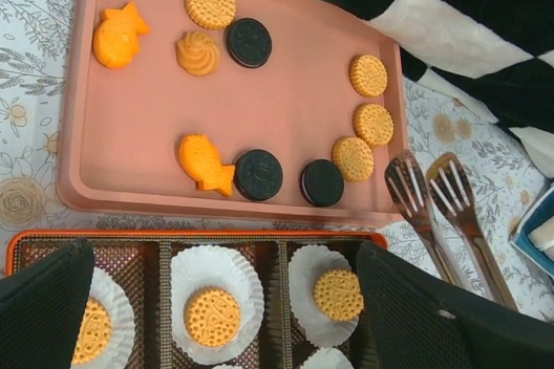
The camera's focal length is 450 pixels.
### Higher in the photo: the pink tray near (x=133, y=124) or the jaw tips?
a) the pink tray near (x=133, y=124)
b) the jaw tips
a) the pink tray near (x=133, y=124)

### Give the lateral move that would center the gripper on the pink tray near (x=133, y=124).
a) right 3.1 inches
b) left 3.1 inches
b) left 3.1 inches

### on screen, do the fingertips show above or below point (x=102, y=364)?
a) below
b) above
b) above

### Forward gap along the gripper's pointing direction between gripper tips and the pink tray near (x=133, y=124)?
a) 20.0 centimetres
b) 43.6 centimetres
a) 20.0 centimetres

